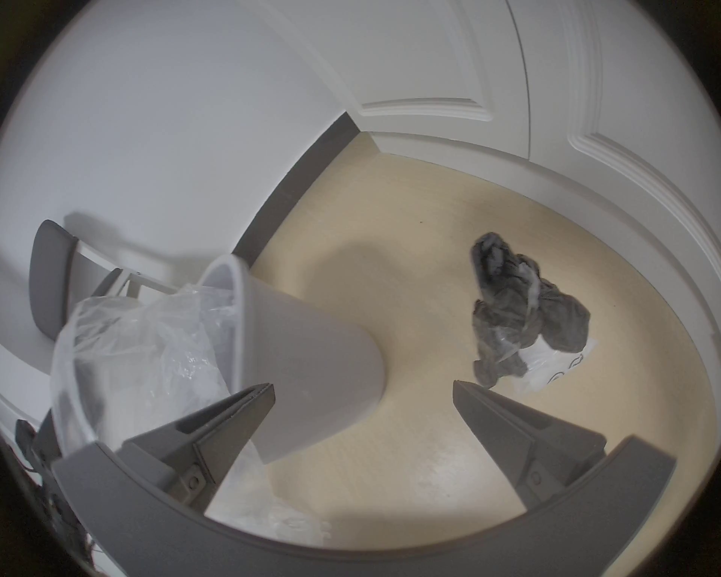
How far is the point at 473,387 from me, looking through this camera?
I'd estimate 3.0 inches.
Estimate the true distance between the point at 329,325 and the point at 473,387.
About 6.3 inches.
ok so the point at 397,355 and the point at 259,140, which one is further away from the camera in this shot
The point at 259,140 is further.
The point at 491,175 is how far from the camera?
Depth: 10.6 inches.
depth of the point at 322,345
Around 7.1 inches.
